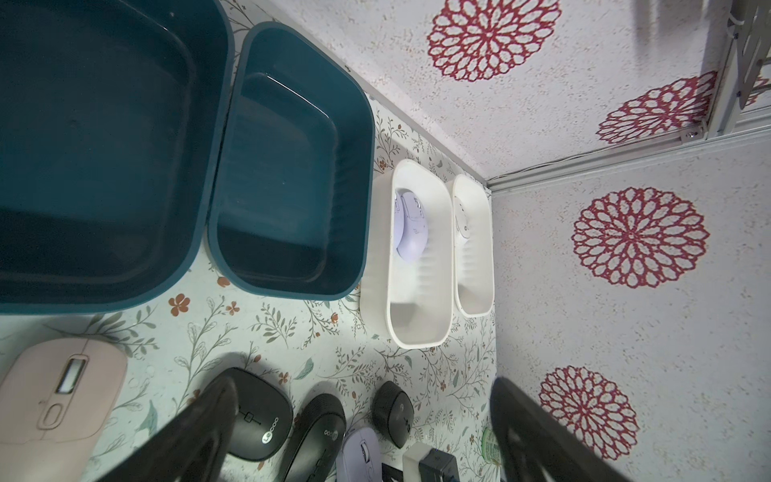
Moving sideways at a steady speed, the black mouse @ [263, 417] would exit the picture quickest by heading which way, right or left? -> Left.
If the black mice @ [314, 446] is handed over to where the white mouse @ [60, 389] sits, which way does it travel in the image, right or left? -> Left.
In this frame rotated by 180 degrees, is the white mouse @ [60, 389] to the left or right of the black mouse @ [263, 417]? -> Right.
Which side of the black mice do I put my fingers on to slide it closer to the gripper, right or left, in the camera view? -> Left.
